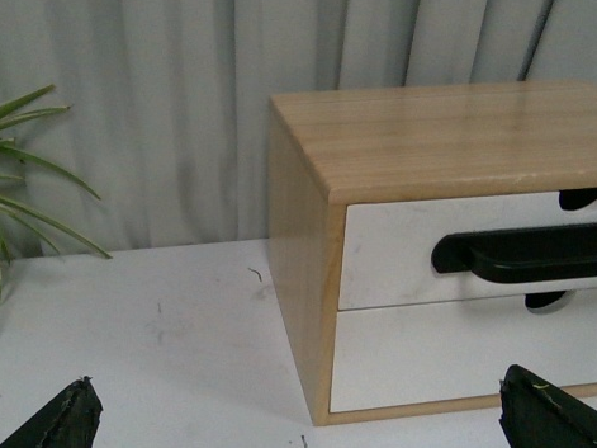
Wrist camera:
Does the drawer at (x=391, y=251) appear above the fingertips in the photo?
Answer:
Yes.
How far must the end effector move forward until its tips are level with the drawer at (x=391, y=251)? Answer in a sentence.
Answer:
For the fingertips to be even with the drawer at (x=391, y=251), the arm must advance 8 in.
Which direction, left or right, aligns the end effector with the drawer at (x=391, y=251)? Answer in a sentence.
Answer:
To reach the drawer at (x=391, y=251), the hand has to go right.
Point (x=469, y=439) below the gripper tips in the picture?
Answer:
Yes.
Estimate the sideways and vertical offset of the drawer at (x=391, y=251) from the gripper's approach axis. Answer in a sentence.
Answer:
In the end effector's frame, pointing the fingers straight at the drawer at (x=391, y=251) calls for a shift of 4 in right and 3 in down.
